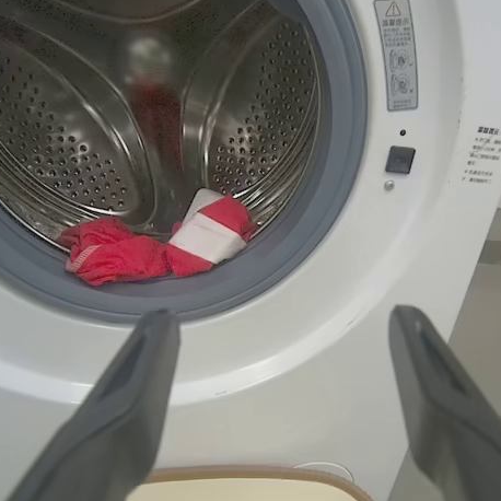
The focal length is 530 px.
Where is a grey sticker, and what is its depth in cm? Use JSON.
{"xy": [391, 7], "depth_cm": 38.3}
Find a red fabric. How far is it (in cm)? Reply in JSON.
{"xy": [113, 256], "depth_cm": 47.6}
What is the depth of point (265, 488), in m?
0.556
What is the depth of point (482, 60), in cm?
39.7
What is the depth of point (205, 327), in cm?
48.8
